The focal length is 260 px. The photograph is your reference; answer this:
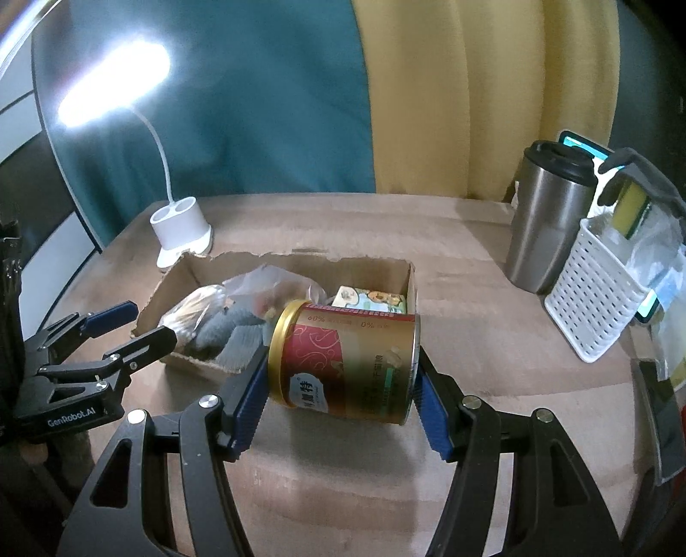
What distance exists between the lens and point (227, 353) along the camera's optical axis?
20.2 centimetres

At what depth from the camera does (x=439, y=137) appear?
1.112 ft

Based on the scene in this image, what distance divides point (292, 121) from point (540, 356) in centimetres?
47.0

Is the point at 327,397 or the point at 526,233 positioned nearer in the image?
the point at 327,397

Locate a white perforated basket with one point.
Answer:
(594, 300)

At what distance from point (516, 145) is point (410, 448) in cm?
47.0

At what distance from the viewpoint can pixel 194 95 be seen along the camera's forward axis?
0.340 m

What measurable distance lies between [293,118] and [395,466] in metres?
0.473

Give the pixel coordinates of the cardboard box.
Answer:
(409,280)

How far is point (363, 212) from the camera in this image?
0.413 meters

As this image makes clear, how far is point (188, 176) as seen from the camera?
494mm

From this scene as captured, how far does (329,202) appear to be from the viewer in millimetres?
448

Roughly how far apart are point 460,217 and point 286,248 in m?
0.269

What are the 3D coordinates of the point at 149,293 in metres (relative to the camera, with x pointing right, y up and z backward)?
(-0.295, -0.020, -0.330)

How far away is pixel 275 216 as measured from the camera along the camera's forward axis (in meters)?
0.433

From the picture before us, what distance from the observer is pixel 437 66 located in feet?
0.816

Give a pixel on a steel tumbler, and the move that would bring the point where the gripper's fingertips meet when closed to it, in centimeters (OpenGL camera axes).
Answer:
[546, 223], offset (20.1, 9.3, -6.7)

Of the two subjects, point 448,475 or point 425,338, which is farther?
point 425,338

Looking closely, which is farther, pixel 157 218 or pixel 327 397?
pixel 157 218

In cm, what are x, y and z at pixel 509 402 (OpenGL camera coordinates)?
(14.9, -10.8, -18.0)
